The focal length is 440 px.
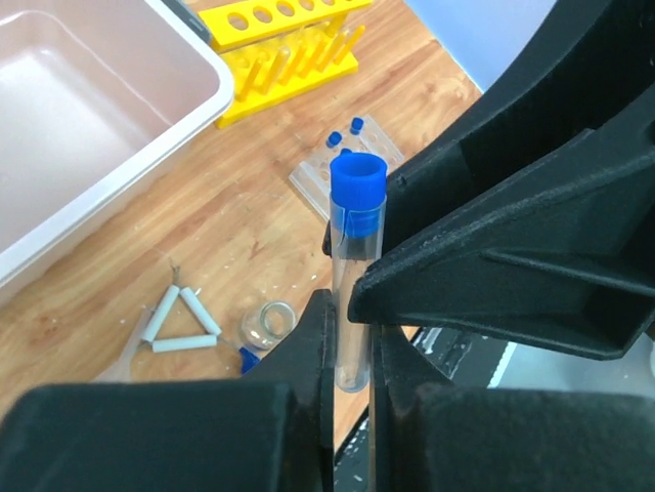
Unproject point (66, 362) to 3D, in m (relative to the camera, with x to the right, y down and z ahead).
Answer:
(-0.214, 0.096, 0.374)

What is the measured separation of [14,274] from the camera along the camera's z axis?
0.26 m

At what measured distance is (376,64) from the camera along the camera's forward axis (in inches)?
25.59

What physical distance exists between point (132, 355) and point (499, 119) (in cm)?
36.8

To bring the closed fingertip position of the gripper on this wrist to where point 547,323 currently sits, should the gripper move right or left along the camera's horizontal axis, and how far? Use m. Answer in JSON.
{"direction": "right", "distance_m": 0.053}

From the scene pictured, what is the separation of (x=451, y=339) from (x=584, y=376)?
25.7 cm

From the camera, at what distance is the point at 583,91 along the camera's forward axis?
12.1 cm

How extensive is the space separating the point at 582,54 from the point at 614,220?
0.05m

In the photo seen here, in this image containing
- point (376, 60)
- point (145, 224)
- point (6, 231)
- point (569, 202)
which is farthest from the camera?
point (376, 60)

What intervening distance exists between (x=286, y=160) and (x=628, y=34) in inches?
17.18

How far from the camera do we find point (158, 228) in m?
0.44

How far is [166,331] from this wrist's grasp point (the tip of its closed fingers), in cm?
31.3

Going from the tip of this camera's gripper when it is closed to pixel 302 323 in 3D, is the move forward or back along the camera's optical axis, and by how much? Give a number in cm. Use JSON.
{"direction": "back", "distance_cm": 3.4}

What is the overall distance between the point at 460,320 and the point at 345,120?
1.668 ft

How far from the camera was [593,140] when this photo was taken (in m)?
0.10

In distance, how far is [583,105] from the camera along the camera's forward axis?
0.12 m

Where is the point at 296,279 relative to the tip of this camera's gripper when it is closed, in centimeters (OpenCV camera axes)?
(-4.2, 1.6, 33.8)

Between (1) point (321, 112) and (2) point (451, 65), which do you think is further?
(2) point (451, 65)

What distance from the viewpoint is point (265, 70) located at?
0.51 m

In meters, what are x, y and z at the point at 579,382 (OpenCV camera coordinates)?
(0.374, 0.203, 0.625)

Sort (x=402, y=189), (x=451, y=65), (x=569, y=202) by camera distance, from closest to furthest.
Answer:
(x=569, y=202), (x=402, y=189), (x=451, y=65)

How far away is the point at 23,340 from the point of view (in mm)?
367

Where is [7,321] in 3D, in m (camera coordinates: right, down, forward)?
(-0.255, 0.060, 0.367)

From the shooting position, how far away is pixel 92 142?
1.427 feet

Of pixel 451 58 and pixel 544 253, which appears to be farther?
pixel 451 58

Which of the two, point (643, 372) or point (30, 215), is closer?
point (30, 215)
